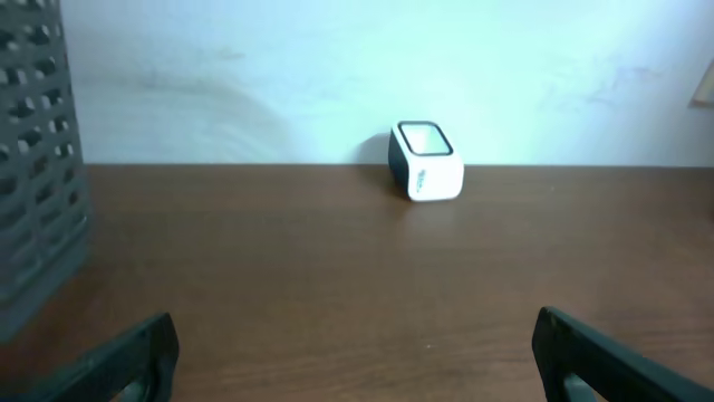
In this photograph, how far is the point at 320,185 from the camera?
560 millimetres

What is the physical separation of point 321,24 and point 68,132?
36.1cm

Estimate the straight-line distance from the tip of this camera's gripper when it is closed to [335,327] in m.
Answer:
0.24

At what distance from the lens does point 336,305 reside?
34.4 cm

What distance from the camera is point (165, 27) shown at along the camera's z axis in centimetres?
50.0

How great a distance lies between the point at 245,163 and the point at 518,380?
1.625ft

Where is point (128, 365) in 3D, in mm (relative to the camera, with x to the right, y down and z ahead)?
(-48, 34, 75)

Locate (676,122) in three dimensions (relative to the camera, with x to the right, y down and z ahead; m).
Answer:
(0.652, -0.164, 0.735)

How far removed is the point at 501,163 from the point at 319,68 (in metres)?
0.39

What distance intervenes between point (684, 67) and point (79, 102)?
1040 mm

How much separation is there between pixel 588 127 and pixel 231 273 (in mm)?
705

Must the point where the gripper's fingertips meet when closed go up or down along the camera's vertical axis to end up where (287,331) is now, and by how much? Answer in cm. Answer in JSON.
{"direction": "down", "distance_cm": 7.8}

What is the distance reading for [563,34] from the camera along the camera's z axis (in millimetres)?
607

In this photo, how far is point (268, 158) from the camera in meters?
0.62

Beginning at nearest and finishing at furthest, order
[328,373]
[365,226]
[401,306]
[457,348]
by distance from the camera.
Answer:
[328,373] → [457,348] → [401,306] → [365,226]

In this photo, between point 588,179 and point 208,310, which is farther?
point 588,179

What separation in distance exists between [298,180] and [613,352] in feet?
1.72

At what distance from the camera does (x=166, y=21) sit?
497 millimetres

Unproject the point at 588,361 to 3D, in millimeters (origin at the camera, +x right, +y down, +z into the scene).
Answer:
(47, 33, 73)

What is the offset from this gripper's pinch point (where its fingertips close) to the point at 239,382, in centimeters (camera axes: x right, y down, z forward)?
(-8.7, 10.0, 17.1)

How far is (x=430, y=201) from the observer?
546mm

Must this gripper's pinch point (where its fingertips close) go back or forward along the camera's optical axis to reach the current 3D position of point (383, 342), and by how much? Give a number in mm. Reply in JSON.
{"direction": "forward", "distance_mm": 215}

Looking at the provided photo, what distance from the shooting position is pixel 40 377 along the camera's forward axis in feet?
0.84

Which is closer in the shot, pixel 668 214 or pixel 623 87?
pixel 668 214

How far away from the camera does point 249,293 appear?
0.35 m

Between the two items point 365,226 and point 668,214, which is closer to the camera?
point 365,226

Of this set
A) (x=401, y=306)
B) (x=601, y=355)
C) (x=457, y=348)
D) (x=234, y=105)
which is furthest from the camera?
(x=234, y=105)
